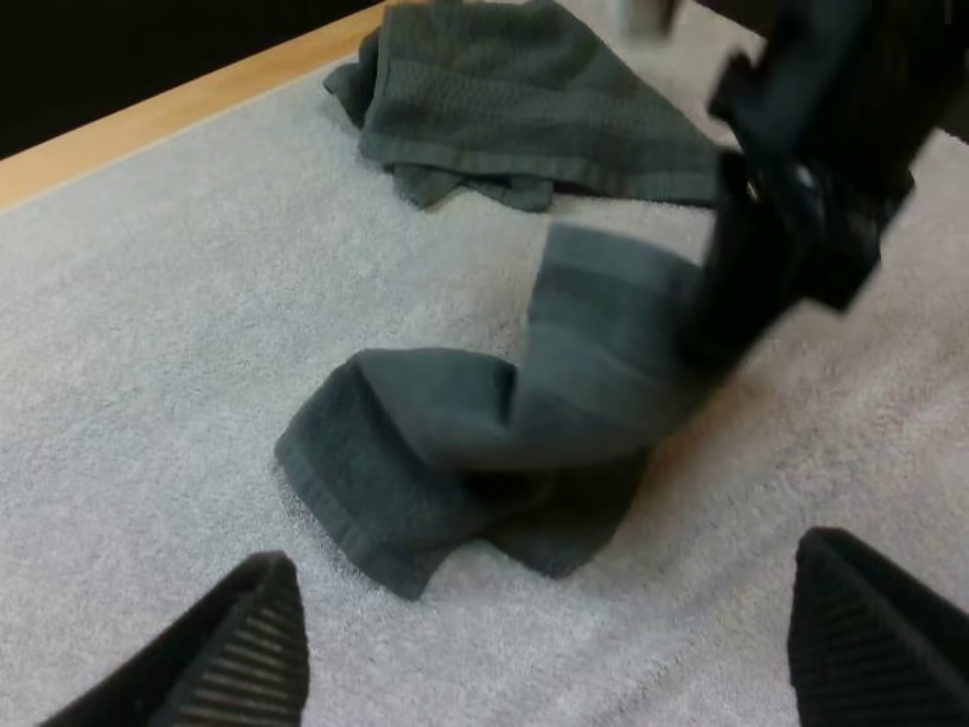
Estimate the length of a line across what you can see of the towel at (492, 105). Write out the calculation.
Real size: about 23.6 cm
Edge pixels: (344, 108), (670, 103)
Size in the image = sqrt((670 - 344)^2 + (108 - 103)^2) = 326 px
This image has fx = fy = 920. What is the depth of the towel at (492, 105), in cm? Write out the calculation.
Distance from the camera = focal length * real size / size in the image = 920 * 23.6 / 326 = 66.6 cm
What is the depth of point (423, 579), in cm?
44.9
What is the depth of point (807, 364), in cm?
54.4
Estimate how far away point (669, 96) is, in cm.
71.0
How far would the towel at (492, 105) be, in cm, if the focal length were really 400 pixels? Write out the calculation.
Distance from the camera = focal length * real size / size in the image = 400 * 23.6 / 326 = 29.0 cm
